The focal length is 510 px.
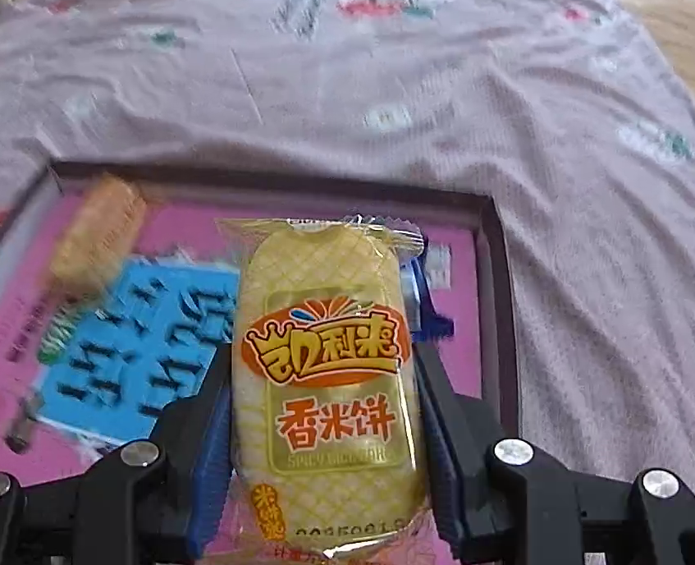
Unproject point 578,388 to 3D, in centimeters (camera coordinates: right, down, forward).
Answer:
(11.8, 5.7, 23.6)

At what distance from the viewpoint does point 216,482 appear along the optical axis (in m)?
0.084

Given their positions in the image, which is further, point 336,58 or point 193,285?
point 336,58

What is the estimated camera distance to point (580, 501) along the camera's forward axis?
0.070m

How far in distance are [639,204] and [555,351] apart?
152mm

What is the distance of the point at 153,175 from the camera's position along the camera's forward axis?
0.309m

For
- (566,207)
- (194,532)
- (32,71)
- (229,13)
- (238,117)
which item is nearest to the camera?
(194,532)

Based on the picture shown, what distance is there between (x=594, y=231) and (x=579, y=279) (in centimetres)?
4.6

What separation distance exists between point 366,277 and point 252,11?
20.60 inches

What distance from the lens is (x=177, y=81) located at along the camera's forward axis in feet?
1.343

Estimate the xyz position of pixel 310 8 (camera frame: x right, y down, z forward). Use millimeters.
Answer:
(-42, -320, 529)

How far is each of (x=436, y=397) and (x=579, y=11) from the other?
68.7 cm

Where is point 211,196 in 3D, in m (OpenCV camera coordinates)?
(-0.088, -0.054, 0.313)

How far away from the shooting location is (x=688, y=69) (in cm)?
50.2

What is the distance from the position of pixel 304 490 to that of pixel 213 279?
205mm

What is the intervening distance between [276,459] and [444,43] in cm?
47.0

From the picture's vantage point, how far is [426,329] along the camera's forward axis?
243mm

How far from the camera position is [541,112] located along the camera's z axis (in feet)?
1.241

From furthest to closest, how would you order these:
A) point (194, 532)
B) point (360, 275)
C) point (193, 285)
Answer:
point (193, 285)
point (360, 275)
point (194, 532)

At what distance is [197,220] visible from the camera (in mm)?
310

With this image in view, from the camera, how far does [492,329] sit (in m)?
0.247

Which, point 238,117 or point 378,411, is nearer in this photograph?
point 378,411

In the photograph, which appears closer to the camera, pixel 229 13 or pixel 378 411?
pixel 378 411
